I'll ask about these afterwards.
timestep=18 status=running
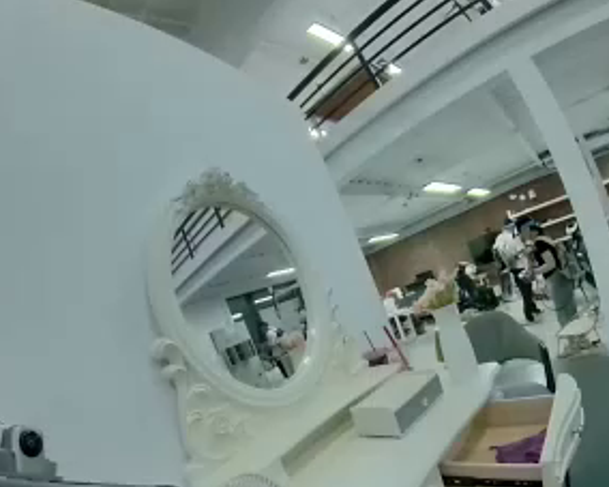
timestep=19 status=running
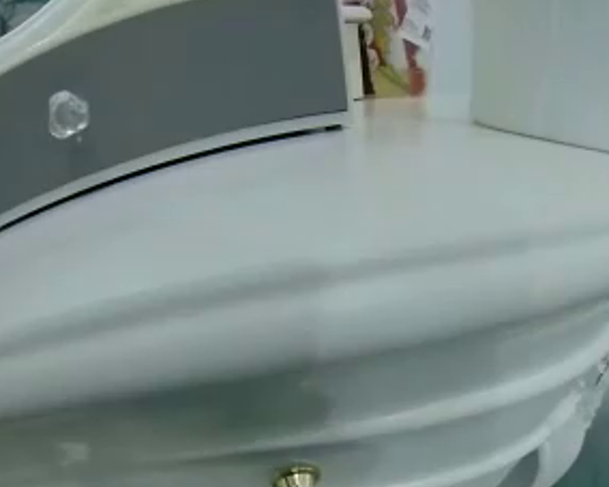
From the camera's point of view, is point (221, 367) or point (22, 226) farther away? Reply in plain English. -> Point (22, 226) is the farther one.
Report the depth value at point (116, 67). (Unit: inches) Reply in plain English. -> It's 5.0 inches away.
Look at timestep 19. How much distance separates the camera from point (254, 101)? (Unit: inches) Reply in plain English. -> 5.8 inches.
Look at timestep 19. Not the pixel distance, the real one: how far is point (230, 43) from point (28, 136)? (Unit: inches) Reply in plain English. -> I get 3.9 inches.
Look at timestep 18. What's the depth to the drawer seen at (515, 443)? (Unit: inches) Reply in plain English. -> The depth is 24.3 inches.
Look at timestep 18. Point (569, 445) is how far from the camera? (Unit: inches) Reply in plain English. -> I'd say 19.3 inches.
